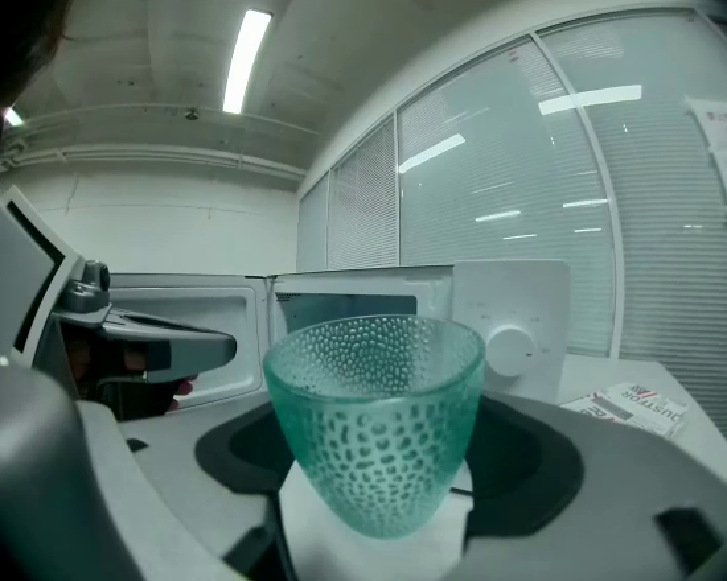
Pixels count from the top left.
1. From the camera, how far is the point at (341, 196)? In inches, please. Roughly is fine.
75 inches
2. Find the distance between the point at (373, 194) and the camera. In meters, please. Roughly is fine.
1.47 meters
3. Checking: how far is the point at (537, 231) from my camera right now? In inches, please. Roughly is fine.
24 inches
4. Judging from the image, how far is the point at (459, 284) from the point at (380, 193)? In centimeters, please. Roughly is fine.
144 centimeters
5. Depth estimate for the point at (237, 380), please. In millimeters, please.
319 millimeters
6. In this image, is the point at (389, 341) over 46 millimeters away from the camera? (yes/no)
yes
